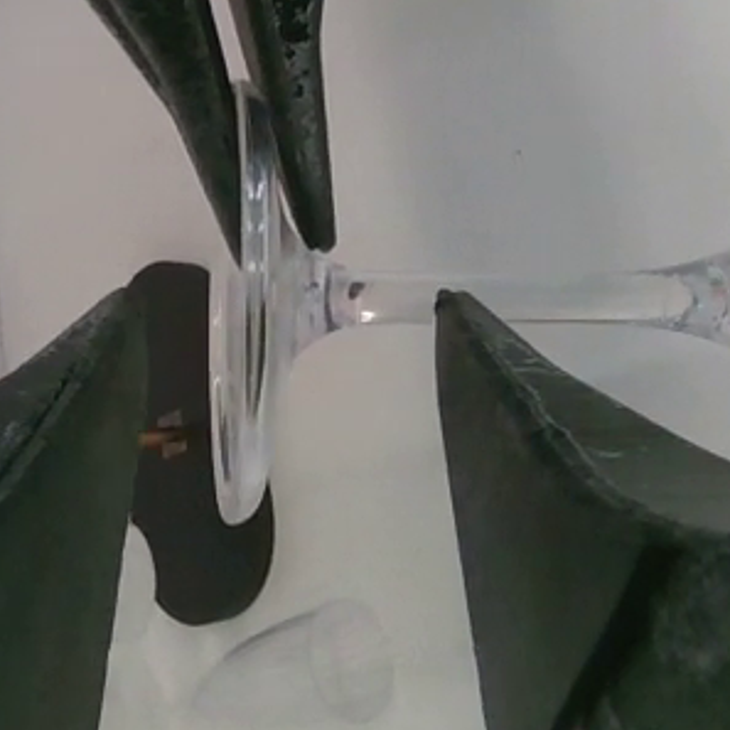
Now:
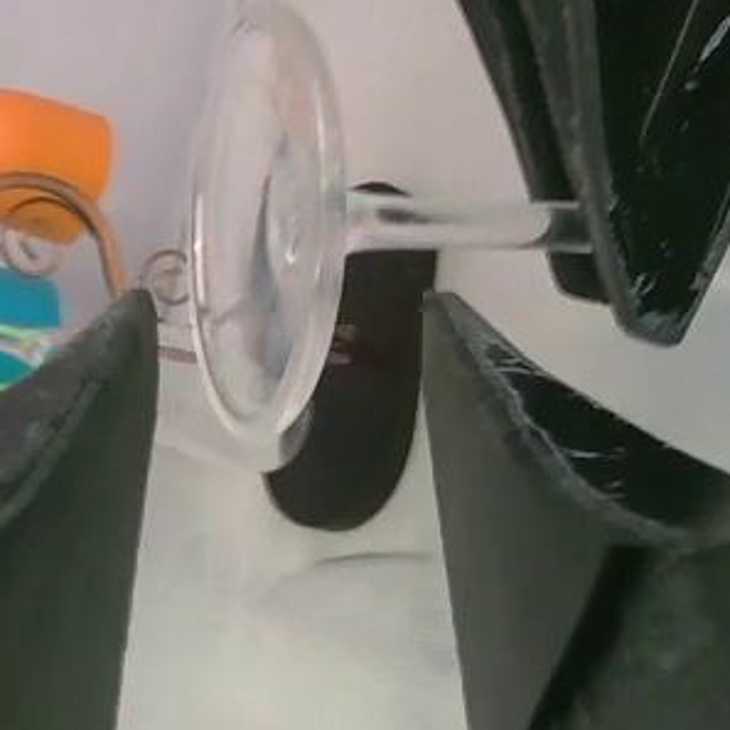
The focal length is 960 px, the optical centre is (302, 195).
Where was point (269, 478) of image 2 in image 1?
[156, 589]
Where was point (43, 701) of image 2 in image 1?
on the gripper
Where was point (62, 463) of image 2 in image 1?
on the gripper
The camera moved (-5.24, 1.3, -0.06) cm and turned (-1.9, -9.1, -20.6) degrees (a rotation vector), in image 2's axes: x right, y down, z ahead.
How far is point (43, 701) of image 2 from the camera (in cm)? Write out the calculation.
Same point in image 1: it moves with the camera, so can't triangulate
Depth by eye ≈ 8.1 cm
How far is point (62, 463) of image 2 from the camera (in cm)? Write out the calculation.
Same point in image 1: it moves with the camera, so can't triangulate
Depth by eye ≈ 8.8 cm
